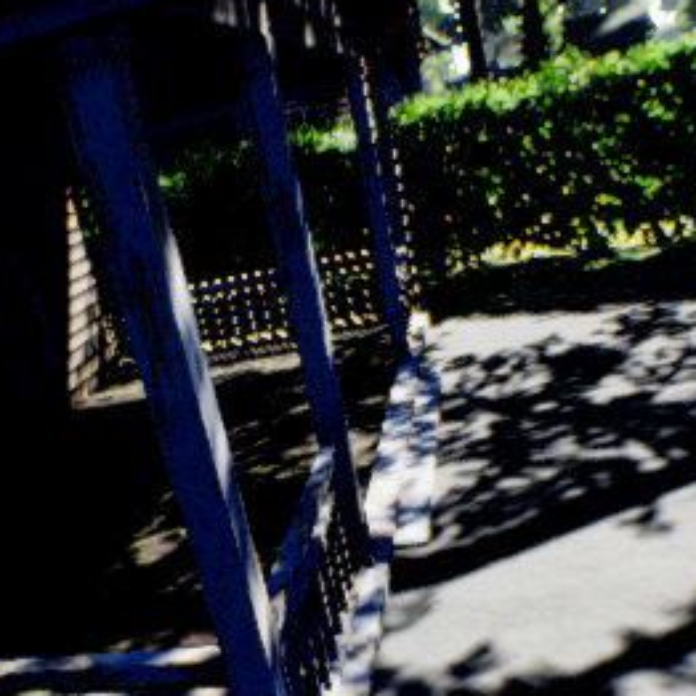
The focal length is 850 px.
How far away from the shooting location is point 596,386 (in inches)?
359

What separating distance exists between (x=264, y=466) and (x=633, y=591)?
4022mm

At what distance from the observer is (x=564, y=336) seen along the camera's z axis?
36.4ft

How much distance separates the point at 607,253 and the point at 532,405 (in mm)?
7063

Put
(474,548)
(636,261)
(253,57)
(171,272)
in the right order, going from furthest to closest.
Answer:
(636,261) > (474,548) > (253,57) > (171,272)

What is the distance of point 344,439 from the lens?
5.66 metres

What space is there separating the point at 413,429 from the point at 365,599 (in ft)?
10.9

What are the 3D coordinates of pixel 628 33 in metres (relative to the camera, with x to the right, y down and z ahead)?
(20.66, -22.94, 71.62)

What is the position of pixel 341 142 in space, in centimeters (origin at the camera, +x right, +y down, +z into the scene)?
(-19, -339, 1535)

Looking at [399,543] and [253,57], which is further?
[399,543]

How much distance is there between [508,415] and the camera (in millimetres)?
8789

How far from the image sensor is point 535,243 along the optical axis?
1504cm

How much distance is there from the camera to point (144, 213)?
112 inches

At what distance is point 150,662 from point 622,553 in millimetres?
3641

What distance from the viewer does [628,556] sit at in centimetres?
581

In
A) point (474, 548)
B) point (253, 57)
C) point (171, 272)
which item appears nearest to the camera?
point (171, 272)

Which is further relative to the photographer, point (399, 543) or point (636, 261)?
point (636, 261)

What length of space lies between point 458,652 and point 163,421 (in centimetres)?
291

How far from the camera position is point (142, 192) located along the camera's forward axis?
2.82 metres

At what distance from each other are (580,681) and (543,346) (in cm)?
657

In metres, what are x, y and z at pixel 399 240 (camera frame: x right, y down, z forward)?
(0.69, -1.45, 12.83)

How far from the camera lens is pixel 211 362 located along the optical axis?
43.1ft

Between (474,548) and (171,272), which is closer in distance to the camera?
(171,272)
